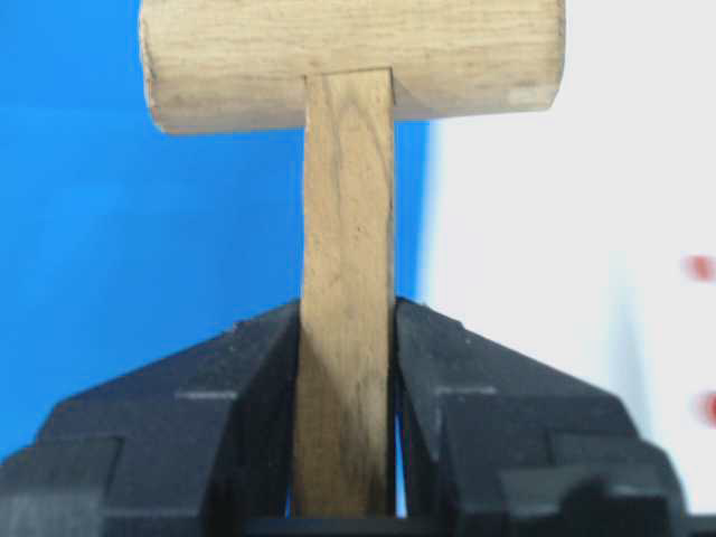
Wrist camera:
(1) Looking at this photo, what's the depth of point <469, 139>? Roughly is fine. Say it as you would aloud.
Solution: thirty-five centimetres
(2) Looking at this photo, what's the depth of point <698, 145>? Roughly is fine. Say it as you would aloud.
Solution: thirty-three centimetres
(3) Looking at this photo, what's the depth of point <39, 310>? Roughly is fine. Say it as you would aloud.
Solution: thirty-one centimetres
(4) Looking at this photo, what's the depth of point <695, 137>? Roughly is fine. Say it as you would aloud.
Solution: thirty-four centimetres
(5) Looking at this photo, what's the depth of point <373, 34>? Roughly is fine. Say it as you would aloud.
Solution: fourteen centimetres
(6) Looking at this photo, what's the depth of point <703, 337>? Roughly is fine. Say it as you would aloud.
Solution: twenty-eight centimetres
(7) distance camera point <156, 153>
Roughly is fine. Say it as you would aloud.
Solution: thirty-four centimetres
